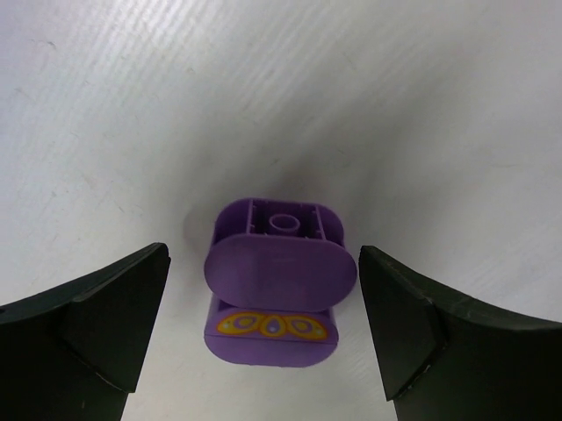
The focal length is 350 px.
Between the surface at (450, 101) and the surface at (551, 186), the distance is 7 cm.
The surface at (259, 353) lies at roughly 16 cm from the camera.
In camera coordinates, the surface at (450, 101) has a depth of 14 cm.
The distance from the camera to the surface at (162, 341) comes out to 21 cm.
